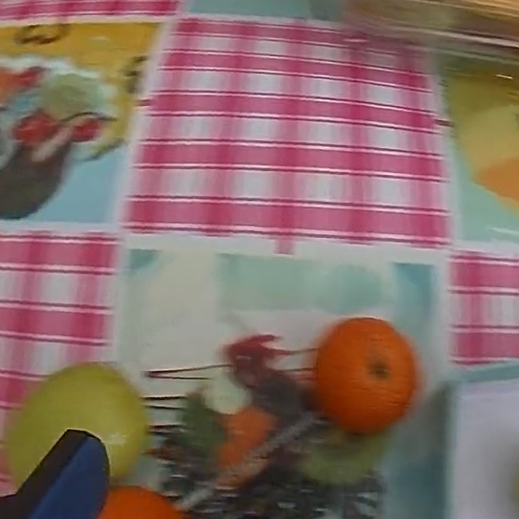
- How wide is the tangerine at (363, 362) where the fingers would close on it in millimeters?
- 33 millimetres
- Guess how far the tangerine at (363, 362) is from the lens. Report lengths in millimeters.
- 172 millimetres
